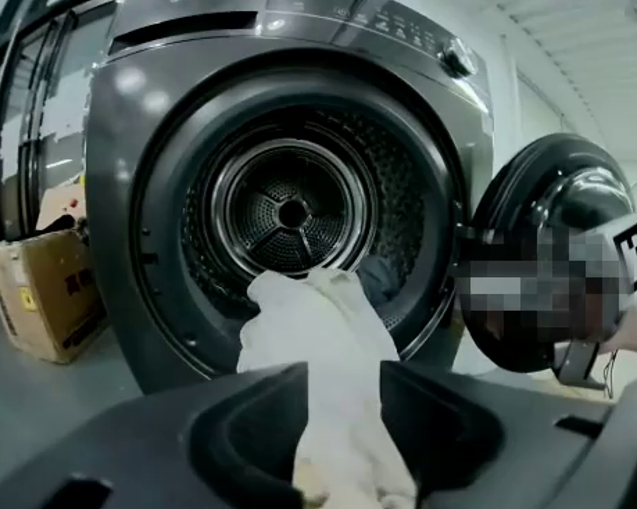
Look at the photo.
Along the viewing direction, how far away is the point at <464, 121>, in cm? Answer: 24 cm.
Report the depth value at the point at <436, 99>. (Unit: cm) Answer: 22 cm.
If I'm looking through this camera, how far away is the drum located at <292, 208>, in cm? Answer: 69 cm.
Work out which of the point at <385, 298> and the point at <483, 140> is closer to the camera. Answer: The point at <483, 140>.
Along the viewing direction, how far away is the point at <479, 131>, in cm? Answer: 25 cm.
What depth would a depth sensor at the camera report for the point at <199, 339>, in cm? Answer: 25 cm.
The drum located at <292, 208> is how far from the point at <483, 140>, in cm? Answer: 56 cm.
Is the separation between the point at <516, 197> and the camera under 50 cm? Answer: Yes.
